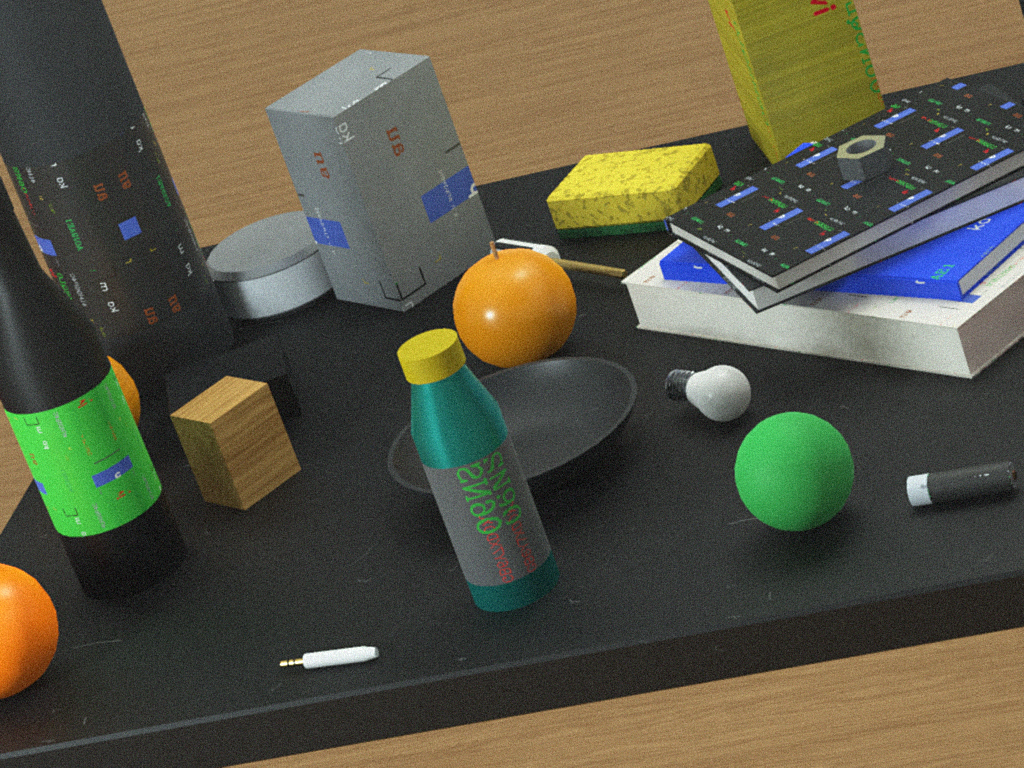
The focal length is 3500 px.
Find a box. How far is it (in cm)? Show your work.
Pixel: (382, 178)
Opposite edges: (339, 62), (428, 296)
Apparent size = √((428 - 339)² + (296 - 62)²) = 250 px
Physical size ≈ 14.9 cm
Distance = focal length · physical size / apparent size = 3500 · 14.9 / 250 = 208.6 cm
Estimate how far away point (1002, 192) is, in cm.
182.0
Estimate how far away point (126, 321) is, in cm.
205.4
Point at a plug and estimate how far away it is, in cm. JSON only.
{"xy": [333, 657], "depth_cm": 170.1}
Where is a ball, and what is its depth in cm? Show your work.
Pixel: (794, 471)
Opposite edges: (735, 471), (853, 471)
Apparent size = 853 - 735 = 118 px
Physical size ≈ 5.6 cm
Distance = focal length · physical size / apparent size = 3500 · 5.6 / 118 = 166.1 cm
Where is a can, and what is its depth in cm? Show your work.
Pixel: (269, 269)
Opposite edges: (216, 289), (318, 251)
Apparent size = √((318 - 216)² + (289 - 251)²) = 109 px
Physical size ≈ 6.7 cm
Distance = focal length · physical size / apparent size = 3500 · 6.7 / 109 = 215.1 cm
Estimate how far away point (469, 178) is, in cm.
207.8
